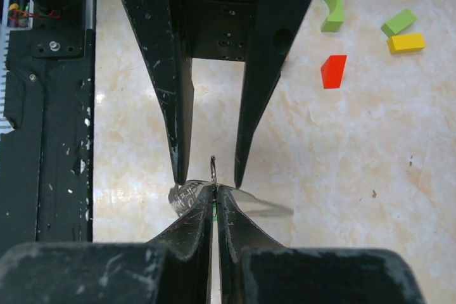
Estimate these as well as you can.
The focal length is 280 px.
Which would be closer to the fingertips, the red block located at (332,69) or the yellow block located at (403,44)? red block
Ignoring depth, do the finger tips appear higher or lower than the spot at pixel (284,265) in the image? higher
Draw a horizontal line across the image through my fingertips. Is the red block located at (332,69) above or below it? above
